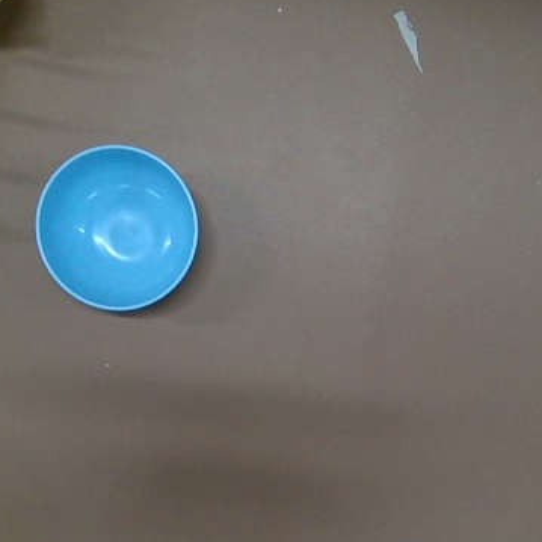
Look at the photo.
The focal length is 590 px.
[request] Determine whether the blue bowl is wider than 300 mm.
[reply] No
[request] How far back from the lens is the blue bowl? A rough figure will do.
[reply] Roughly 520 mm
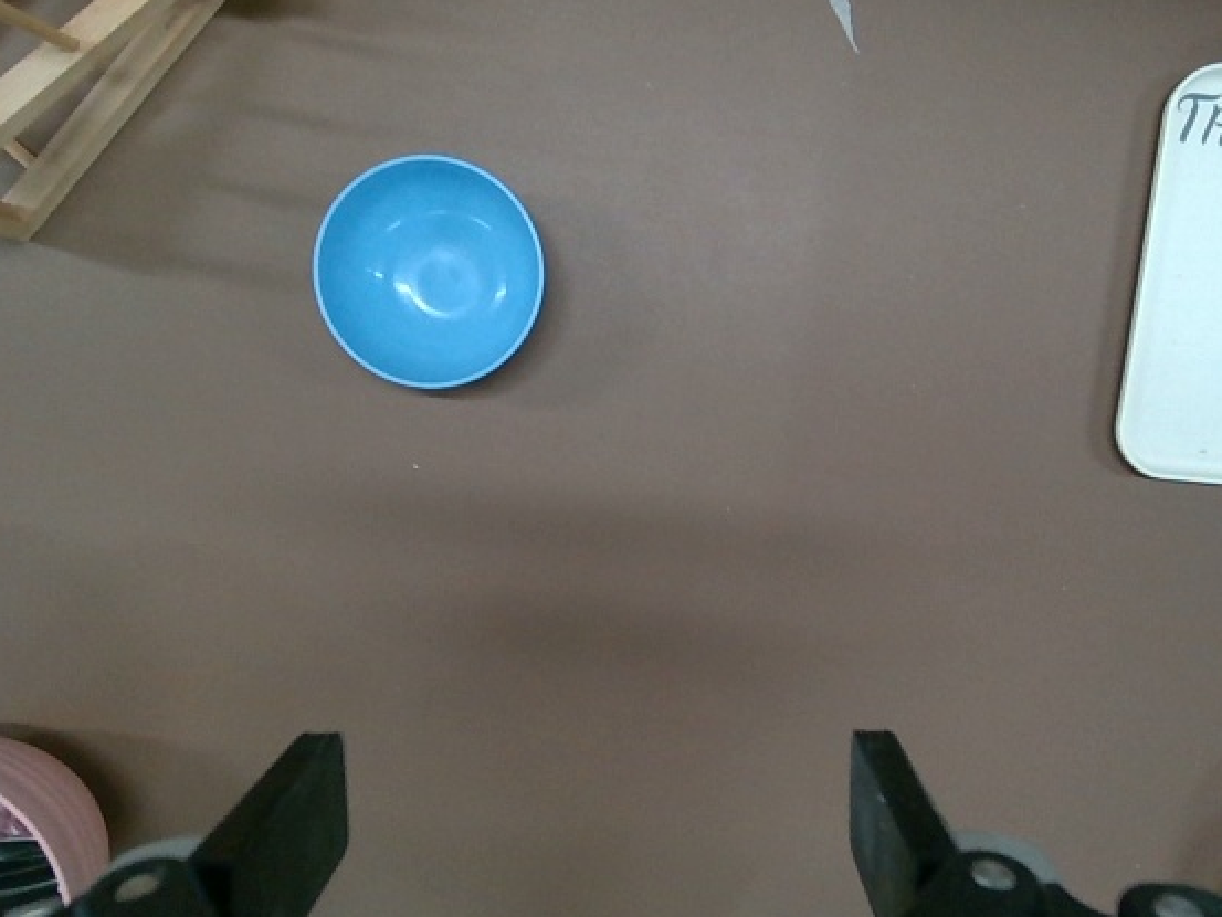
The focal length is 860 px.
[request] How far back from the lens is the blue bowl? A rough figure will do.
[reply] Roughly 534 mm
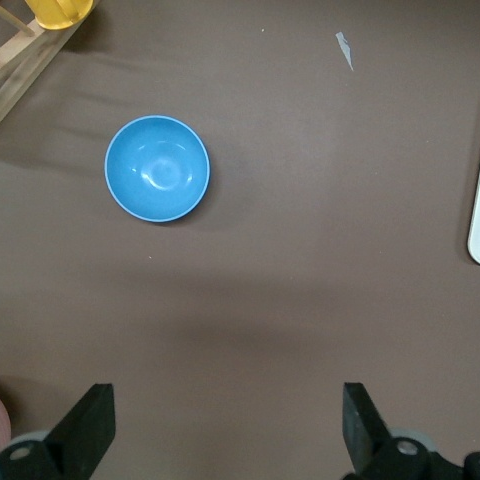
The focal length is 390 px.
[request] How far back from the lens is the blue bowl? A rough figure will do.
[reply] Roughly 530 mm
